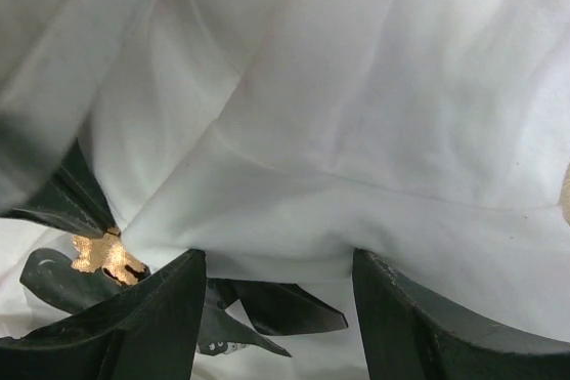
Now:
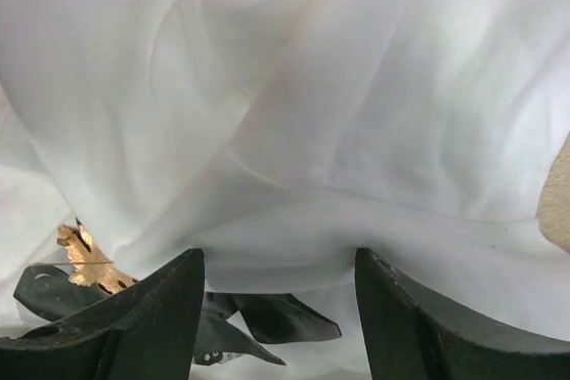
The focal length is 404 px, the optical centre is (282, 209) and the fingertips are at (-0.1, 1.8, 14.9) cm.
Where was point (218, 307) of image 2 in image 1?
[217, 296]
